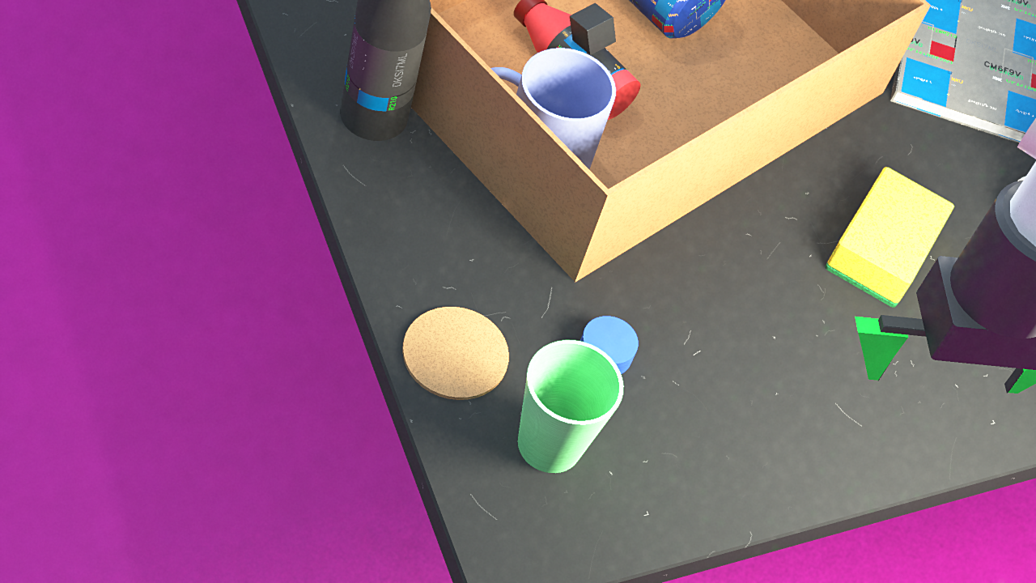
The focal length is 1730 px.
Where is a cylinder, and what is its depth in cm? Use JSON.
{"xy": [613, 339], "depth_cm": 140.1}
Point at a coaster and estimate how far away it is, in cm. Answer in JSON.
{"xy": [455, 353], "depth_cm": 138.5}
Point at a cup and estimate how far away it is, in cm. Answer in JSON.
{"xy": [568, 394], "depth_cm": 134.5}
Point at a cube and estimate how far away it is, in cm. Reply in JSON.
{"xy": [592, 28], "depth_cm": 150.8}
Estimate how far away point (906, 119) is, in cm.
163.3
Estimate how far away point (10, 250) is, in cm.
212.2
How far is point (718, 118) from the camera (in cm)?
158.4
